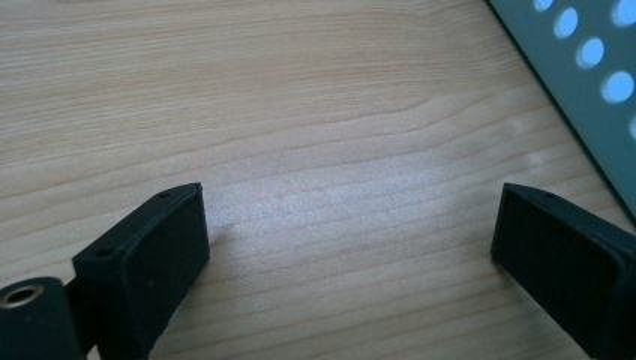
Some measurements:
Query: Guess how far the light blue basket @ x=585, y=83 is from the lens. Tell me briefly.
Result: From the lens, the light blue basket @ x=585, y=83 is about 12.3 cm away.
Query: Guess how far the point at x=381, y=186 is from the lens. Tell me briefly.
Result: From the lens, the point at x=381, y=186 is about 11.8 cm away.
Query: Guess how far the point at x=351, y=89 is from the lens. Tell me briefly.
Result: From the lens, the point at x=351, y=89 is about 13.6 cm away.
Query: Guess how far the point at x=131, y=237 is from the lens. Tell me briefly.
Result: From the lens, the point at x=131, y=237 is about 6.2 cm away.
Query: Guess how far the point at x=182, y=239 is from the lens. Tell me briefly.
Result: From the lens, the point at x=182, y=239 is about 7.7 cm away.
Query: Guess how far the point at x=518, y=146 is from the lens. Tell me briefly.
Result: From the lens, the point at x=518, y=146 is about 12.8 cm away.
